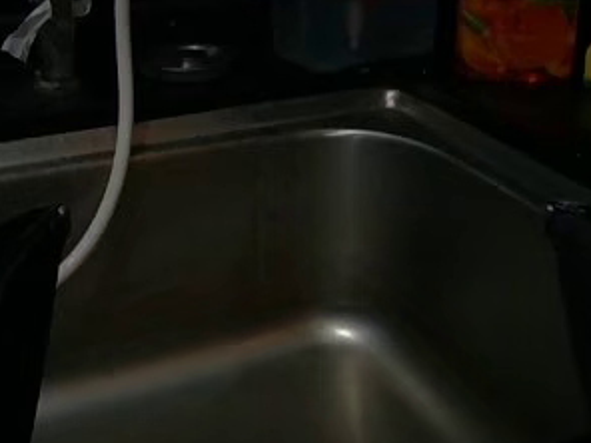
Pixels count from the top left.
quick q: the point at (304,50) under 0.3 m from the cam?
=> No.
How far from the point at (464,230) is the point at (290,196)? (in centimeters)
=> Approximately 14.2 cm.
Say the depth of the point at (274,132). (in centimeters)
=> Approximately 63.2 cm.
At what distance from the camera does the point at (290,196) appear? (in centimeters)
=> Approximately 65.0 cm.
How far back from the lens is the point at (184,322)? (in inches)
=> Approximately 26.1 in.
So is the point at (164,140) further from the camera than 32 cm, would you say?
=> Yes.
